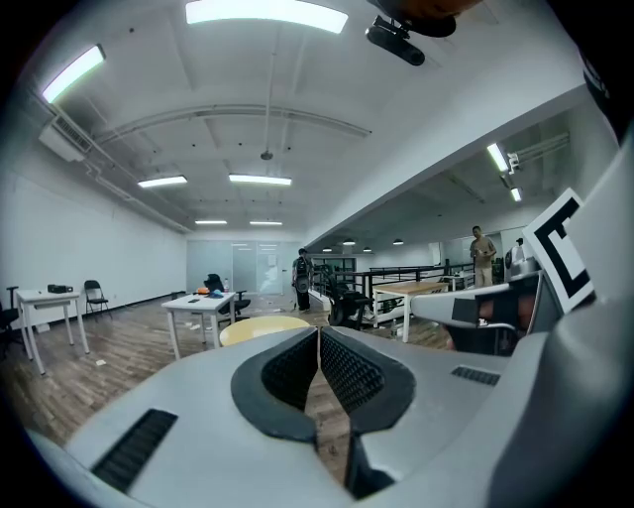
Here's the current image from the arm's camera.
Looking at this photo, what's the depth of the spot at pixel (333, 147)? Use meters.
2.846 meters
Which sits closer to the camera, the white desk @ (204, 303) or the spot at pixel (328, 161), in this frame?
The white desk @ (204, 303)
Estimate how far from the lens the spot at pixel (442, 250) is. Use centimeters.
623.8 centimeters
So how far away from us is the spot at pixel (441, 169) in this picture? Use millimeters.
1314 millimeters
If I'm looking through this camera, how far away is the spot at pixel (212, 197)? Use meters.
4.702 meters
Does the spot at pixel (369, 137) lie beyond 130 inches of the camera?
No
